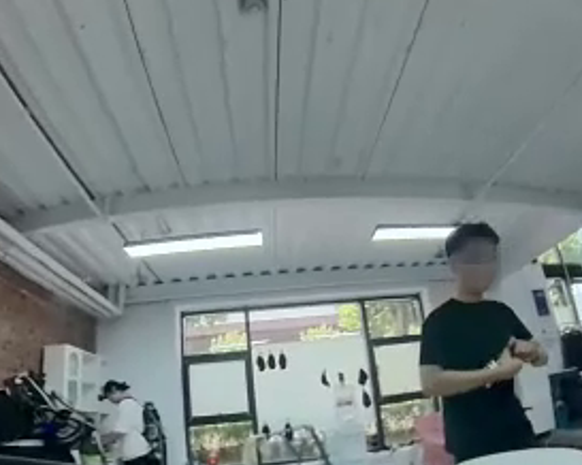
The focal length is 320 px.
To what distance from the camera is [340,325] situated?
4335 mm

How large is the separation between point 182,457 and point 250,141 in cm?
366.4

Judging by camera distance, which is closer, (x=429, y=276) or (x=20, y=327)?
(x=20, y=327)

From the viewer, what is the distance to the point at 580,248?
14.680 feet

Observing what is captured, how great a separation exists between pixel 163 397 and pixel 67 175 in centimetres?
290.7

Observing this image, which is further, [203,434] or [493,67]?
[203,434]

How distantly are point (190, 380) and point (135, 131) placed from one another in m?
3.233

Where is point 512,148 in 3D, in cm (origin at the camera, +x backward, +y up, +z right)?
(-243.0, 79.7, 179.1)

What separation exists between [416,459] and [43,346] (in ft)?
14.452

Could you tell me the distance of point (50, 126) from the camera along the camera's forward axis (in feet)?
6.275

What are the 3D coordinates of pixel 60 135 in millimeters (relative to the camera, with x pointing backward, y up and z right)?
(-1986, 726, -1507)

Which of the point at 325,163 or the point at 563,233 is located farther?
the point at 563,233

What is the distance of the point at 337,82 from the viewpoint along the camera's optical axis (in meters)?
1.977

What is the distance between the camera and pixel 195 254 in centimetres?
365.9

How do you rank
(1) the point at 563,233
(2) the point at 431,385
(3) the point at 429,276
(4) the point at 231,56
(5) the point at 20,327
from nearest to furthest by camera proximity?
(2) the point at 431,385
(4) the point at 231,56
(5) the point at 20,327
(1) the point at 563,233
(3) the point at 429,276

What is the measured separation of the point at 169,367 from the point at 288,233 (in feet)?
7.719

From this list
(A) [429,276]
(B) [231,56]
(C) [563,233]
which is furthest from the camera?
(A) [429,276]

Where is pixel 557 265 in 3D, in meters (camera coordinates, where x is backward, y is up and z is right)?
(-4.327, -0.263, 4.286)

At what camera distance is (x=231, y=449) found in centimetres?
353.1

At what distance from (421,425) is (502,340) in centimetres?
258.6

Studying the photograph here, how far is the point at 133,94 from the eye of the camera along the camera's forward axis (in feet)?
6.159

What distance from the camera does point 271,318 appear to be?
172.11 inches

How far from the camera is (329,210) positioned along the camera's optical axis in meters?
3.140
